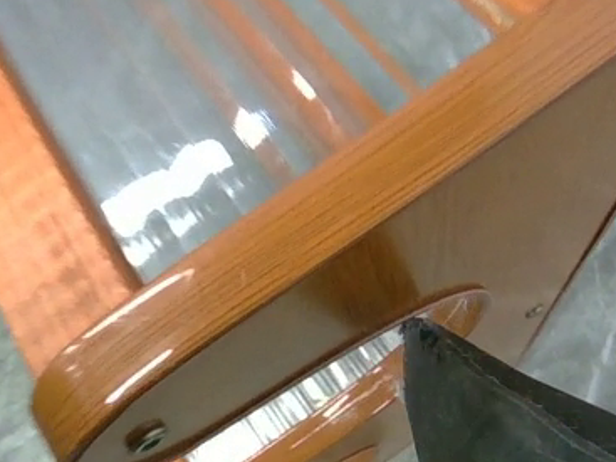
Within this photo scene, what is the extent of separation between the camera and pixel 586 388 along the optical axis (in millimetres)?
369

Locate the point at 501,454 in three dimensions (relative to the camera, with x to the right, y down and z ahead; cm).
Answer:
(2.5, 3.0, 10.1)

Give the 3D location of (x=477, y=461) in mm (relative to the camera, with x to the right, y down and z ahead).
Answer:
(24, 34, 110)

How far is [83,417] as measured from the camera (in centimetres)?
9.5

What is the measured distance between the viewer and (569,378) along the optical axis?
371mm

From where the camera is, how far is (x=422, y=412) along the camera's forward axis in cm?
13.8

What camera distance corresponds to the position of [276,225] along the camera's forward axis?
0.101m

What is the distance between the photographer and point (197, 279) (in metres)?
0.099

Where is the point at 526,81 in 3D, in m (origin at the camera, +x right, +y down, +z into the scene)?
(0.029, -0.020, 0.105)

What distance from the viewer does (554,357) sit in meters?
0.376

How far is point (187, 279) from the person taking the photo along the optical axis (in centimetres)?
9.9

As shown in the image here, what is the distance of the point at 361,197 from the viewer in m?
0.102
